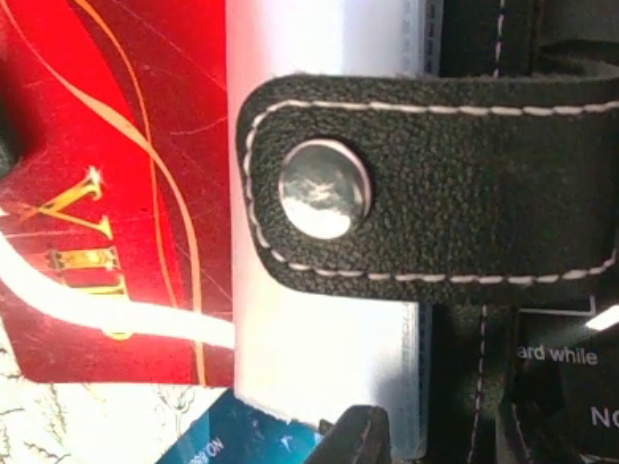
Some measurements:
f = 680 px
the point at (x=265, y=312) camera distance ... 10.7 centimetres.
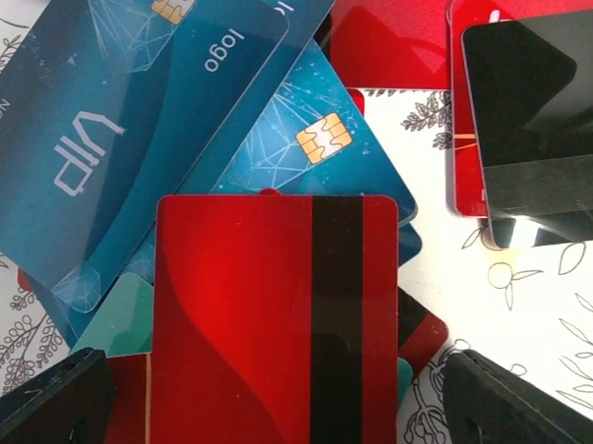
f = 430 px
the point at (x=252, y=173) camera distance ... 10.0 centimetres.
